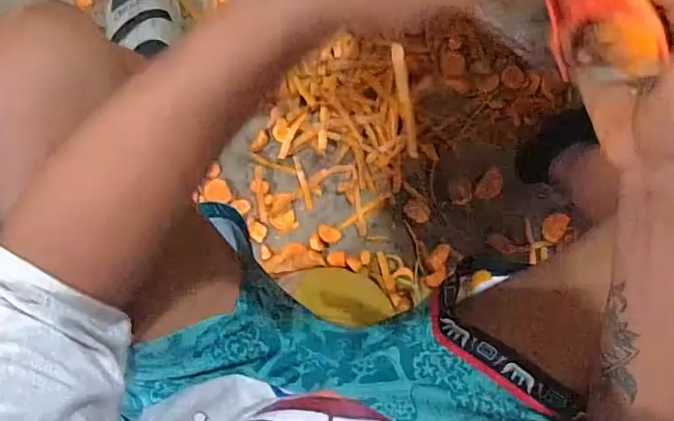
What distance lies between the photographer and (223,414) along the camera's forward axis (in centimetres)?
34.3

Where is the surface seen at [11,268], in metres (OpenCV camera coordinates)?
(-0.169, 0.028, 0.238)

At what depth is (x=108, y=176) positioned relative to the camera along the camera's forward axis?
24.6cm

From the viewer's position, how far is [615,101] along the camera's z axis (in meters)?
0.242

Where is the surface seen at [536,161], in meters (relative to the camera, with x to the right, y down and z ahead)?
(0.316, -0.079, 0.805)

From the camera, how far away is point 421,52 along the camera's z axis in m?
0.773

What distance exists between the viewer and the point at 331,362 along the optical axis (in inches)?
17.55

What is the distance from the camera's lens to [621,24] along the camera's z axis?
0.648 ft

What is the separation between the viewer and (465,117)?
0.794 meters

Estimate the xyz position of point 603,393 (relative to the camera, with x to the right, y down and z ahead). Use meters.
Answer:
(0.182, 0.124, 0.317)

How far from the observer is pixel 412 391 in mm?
412

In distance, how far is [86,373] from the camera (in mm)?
234
